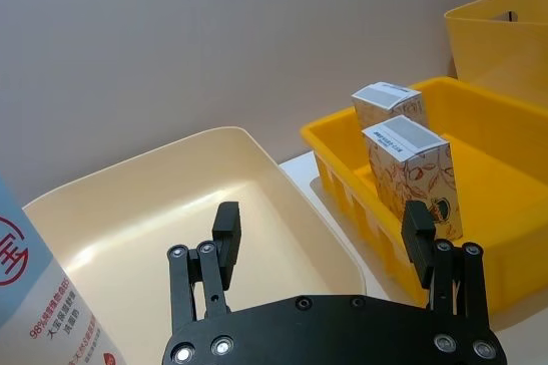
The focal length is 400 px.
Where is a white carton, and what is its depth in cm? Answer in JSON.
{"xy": [380, 102], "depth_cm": 33.8}
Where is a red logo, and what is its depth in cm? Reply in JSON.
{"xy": [7, 248], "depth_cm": 20.2}
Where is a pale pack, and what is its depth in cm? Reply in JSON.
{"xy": [45, 334], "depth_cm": 20.0}
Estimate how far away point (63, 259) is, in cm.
41.1
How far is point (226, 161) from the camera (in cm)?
46.6
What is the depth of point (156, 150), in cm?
44.2
